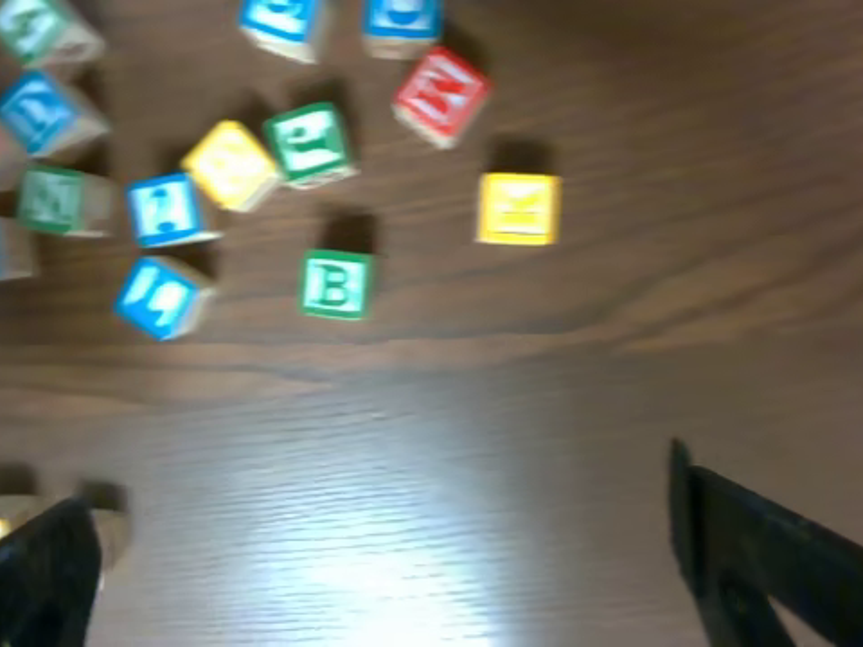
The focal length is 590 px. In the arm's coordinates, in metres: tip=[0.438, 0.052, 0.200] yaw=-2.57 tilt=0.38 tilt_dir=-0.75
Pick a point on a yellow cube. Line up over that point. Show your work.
Yellow cube: at (518, 205)
Going straight down, the gripper lands at: (407, 364)
Error right in the picture ≈ 0.049 m
Error up in the picture ≈ 0.077 m
Picture right, in the arm's axes = (cos(yaw), sin(yaw)) = (cos(-2.57), sin(-2.57)) = (-0.841, -0.541)
Picture up, in the arm's axes = (-sin(yaw), cos(yaw)) = (0.541, -0.841)
Move = error right · picture right + error up · picture up = 0.049 · (-0.841, -0.541) + 0.077 · (0.541, -0.841) = (0.000, -0.091) m
New position = tip + move = (0.438, 0.052) + (0.000, -0.091) = (0.438, -0.039) m
Length of the move = √(0.000² + (-0.091)²) = 0.091 m
Lined up before moving (within 0.02 m)? 0.091 ≥ 0.02, so no
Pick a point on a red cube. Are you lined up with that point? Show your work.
Red cube: at (439, 94)
Going straight down, the gripper lands at: (407, 364)
Error right in the picture ≈ 0.014 m
Error up in the picture ≈ 0.125 m
Picture right, in the arm's axes = (cos(yaw), sin(yaw)) = (cos(-2.57), sin(-2.57)) = (-0.841, -0.541)
Picture up, in the arm's axes = (-sin(yaw), cos(yaw)) = (0.541, -0.841)
Move = error right · picture right + error up · picture up = 0.014 · (-0.841, -0.541) + 0.125 · (0.541, -0.841) = (0.056, -0.113) m
New position = tip + move = (0.438, 0.052) + (0.056, -0.113) = (0.494, -0.061) m
Length of the move = √(0.056² + (-0.113)²) = 0.126 m
Lined up (within 0.02 m)? 0.126 ≥ 0.02, so no
